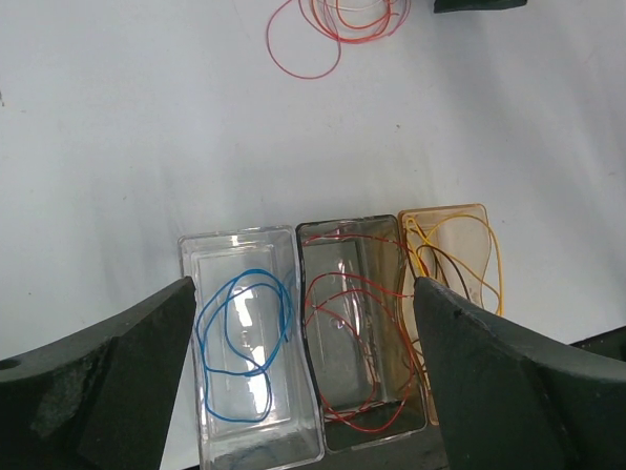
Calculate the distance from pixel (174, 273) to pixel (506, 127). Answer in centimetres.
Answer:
36.3 cm
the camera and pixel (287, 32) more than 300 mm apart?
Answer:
yes
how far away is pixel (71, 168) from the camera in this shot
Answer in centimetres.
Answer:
Estimated at 31.9 cm.
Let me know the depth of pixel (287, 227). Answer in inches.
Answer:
Estimated at 11.4 in.
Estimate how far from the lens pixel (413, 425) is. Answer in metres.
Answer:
That's 0.296 m.
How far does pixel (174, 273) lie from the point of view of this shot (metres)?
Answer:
About 0.327 m.
